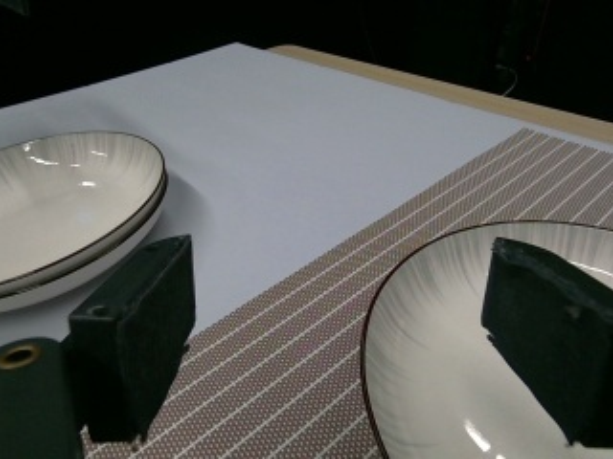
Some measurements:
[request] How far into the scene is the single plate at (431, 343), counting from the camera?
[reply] Looks like 7.6 inches.
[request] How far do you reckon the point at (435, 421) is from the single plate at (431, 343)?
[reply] It comes to 1.4 inches.
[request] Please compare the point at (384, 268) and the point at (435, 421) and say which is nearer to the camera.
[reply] Pretty sure it's the point at (435, 421).
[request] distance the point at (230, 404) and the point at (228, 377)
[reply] Roughly 0.5 inches in a straight line.
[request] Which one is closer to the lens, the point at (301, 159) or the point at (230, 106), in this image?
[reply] Looks like the point at (301, 159).
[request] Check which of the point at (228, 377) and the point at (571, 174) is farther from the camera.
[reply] Probably the point at (571, 174).
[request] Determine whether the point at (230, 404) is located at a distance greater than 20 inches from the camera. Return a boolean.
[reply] False
